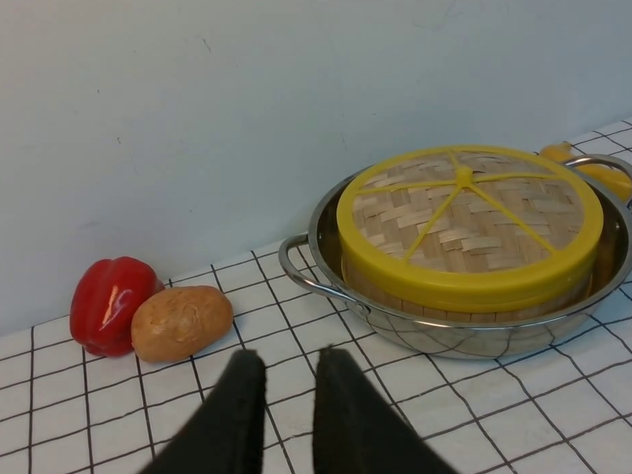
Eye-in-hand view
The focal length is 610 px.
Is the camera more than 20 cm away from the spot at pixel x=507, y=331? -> Yes
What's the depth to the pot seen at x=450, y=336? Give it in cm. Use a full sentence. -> Measured from the camera, the pot seen at x=450, y=336 is 45.8 cm away.
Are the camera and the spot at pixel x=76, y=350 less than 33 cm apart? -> No
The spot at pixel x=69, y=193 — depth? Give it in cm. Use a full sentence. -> From where the picture was taken, the spot at pixel x=69, y=193 is about 56.8 cm away.
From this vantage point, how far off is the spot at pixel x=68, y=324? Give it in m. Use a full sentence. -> In this image, the depth of the spot at pixel x=68, y=324 is roughly 0.537 m.
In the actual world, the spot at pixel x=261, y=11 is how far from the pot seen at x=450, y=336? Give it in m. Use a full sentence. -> The distance separating the spot at pixel x=261, y=11 and the pot seen at x=450, y=336 is roughly 0.333 m.
